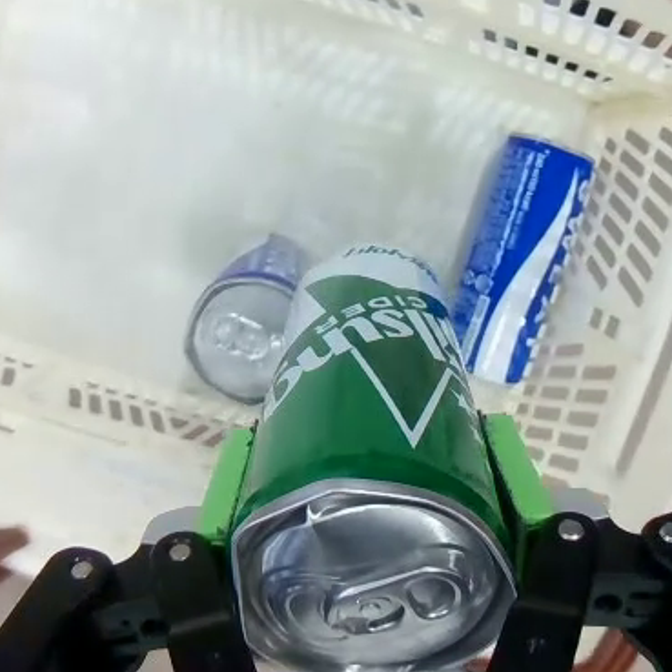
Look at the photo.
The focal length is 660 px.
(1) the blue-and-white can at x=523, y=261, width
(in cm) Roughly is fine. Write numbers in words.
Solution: Five centimetres
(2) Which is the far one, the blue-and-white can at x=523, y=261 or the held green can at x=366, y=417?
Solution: The blue-and-white can
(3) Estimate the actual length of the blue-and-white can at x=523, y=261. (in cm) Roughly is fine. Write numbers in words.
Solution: Thirteen centimetres
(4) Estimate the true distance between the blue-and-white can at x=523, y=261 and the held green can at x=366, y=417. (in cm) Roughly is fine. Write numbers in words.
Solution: Twenty-four centimetres
